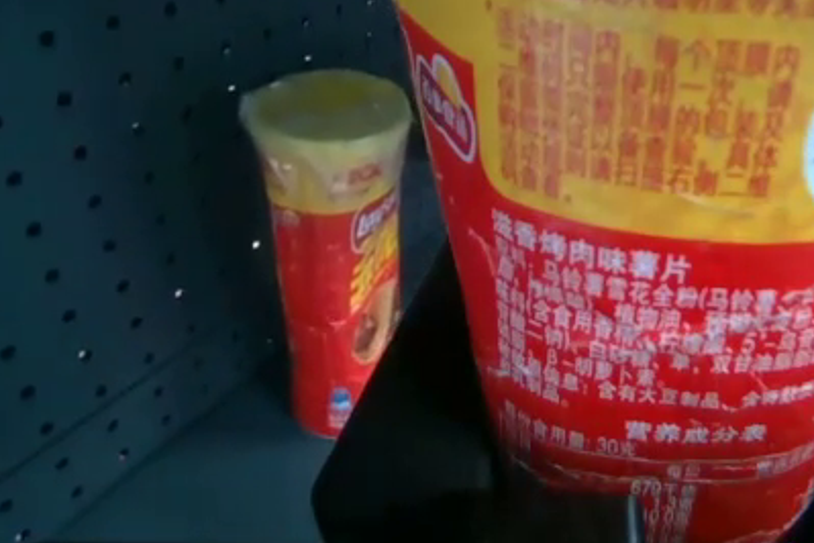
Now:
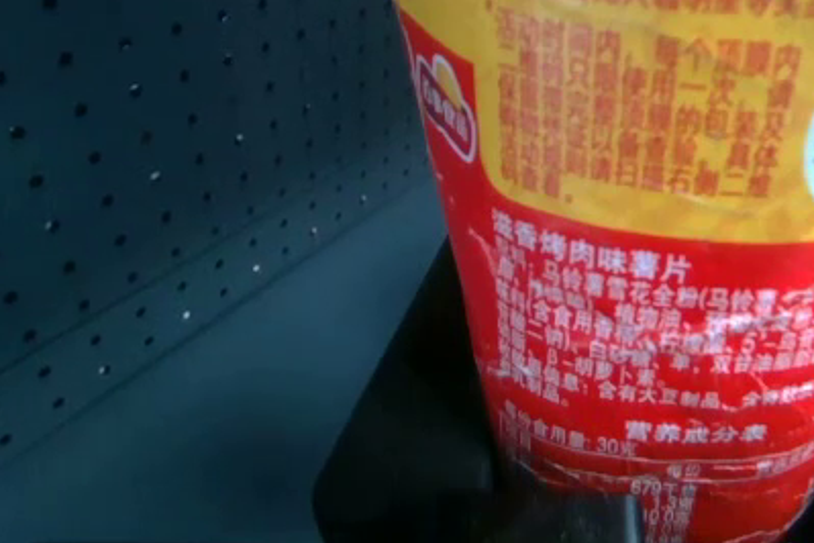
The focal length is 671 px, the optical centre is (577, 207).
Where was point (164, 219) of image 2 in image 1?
[176, 300]
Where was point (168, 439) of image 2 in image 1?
[187, 522]
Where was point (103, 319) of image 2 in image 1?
[118, 404]
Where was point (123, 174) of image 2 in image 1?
[135, 260]
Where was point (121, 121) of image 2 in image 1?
[132, 209]
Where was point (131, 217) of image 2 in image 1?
[144, 301]
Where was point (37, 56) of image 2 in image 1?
[49, 155]
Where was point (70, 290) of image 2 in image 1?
[86, 379]
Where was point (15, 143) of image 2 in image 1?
[29, 242]
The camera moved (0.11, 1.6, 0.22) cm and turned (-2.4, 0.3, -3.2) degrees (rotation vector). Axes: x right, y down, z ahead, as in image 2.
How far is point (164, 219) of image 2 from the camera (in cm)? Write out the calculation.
Same point in image 1: (176, 300)
Lens distortion: small
Without the rotation = (176, 300) rotated by (2.4, -0.3, 3.2) degrees = (169, 249)
Parallax in y = 249 - 219 = 30 px
Pixels from centre = 249 - 207 = 42 px
Depth = (focal length * move down - pixels from centre * move ahead) / parallax = (671 * 1.6 - 42 * 0.22) / 30 = (1073.6 - 9.24) / 30 = 1064.36 / 30 = 35.5 cm
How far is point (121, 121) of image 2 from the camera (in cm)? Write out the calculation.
Same point in image 1: (132, 209)
Lens distortion: small
Without the rotation = (132, 209) rotated by (2.4, -0.3, 3.2) degrees = (128, 156)
Parallax in y = 156 - 121 = 35 px
Pixels from centre = 156 - 207 = -51 px
Depth = (focal length * move down - pixels from centre * move ahead) / parallax = (671 * 1.6 - (-51) * 0.22) / 35 = (1073.6 - (-11.22)) / 35 = 1084.82 / 35 = 31.0 cm
